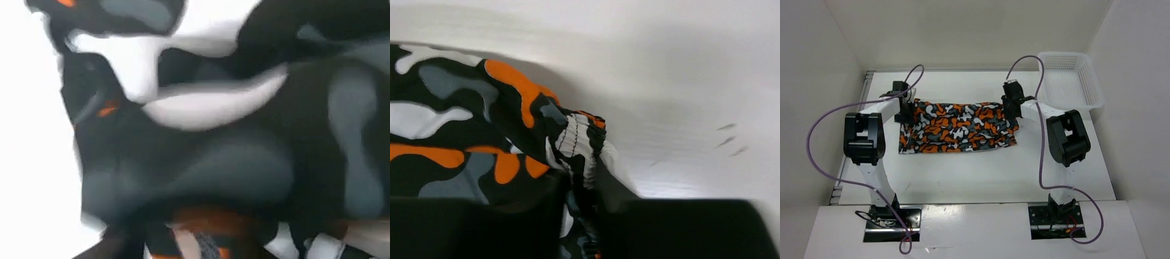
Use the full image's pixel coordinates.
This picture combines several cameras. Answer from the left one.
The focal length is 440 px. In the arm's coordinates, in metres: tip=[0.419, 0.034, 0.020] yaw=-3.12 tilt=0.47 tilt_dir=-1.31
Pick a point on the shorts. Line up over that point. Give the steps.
Shorts: pixel (313, 107)
Where the gripper would land: (184, 214)
Offset right in the picture ≈ 0.037 m
Offset up in the picture ≈ 0.043 m
Picture right, in the arm's axes = (cos(yaw), sin(yaw)) = (cos(-3.12), sin(-3.12)) = (-1.000, -0.022)
Picture up, in the arm's axes = (-sin(yaw), cos(yaw)) = (0.022, -1.000)
Move = offset right · picture right + offset up · picture up = 0.037 · (-1.000, -0.022) + 0.043 · (0.022, -1.000) = (-0.036, -0.044) m
New position = tip + move = (0.419, 0.034) + (-0.036, -0.044) = (0.383, -0.010) m
Distance to move = √((-0.036)² + (-0.044)²) = 0.057 m
Already lined up (within 0.02 m)? 0.057 ≥ 0.02, so no
